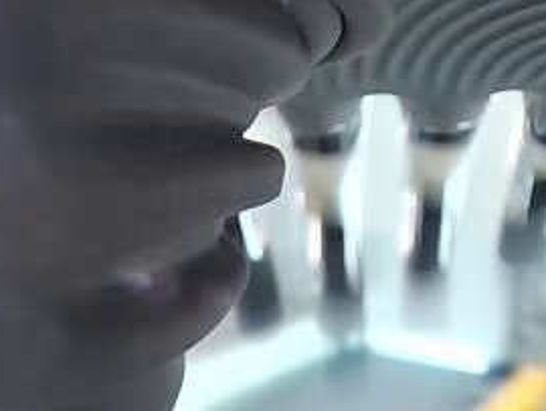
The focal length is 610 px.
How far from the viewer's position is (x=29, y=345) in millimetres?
58

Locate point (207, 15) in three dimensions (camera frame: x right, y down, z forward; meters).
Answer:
(-0.005, -0.015, 0.055)

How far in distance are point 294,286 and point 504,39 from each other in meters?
0.106

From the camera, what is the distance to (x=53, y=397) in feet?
0.200

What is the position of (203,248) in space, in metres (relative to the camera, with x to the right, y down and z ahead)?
(-0.008, 0.005, 0.070)

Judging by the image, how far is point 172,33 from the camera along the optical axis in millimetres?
54

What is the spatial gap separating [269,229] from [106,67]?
0.116 meters

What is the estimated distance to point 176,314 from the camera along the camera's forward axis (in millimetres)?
67

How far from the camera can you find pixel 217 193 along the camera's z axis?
6.6 centimetres

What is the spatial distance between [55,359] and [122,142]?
0.022m

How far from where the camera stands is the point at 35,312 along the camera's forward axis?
0.191 ft

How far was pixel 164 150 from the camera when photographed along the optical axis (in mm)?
60

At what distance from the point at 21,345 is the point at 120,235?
0.045ft

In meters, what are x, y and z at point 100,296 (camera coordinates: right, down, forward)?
(-0.017, 0.009, 0.062)

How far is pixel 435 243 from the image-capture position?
16.5cm

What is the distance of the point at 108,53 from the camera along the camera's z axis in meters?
0.052
